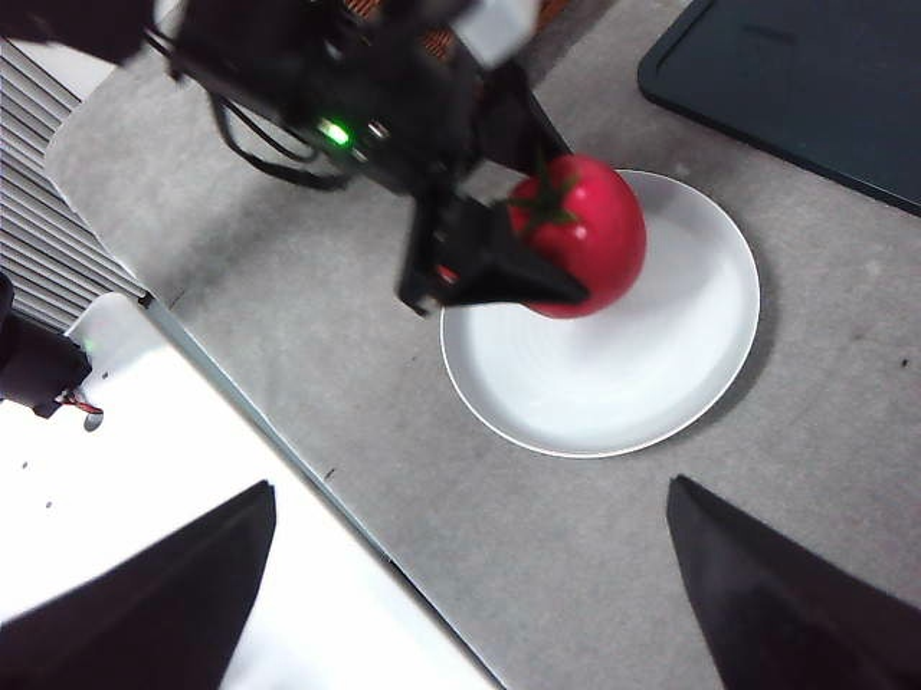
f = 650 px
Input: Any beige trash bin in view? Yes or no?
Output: No
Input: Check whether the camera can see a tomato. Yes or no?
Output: Yes
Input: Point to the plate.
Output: (648, 374)
